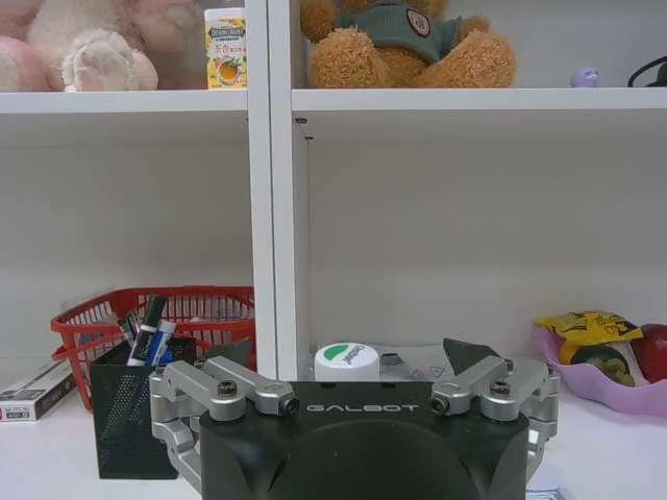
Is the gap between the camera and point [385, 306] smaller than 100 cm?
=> Yes
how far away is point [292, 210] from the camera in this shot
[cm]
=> I'd say 36.9 cm.
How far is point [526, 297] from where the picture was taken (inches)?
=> About 24.7 in from the camera.
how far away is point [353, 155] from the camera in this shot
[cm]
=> Point [353, 155] sits about 59.4 cm away.
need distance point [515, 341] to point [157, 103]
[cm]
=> Roughly 59.2 cm.
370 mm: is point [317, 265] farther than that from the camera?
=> Yes
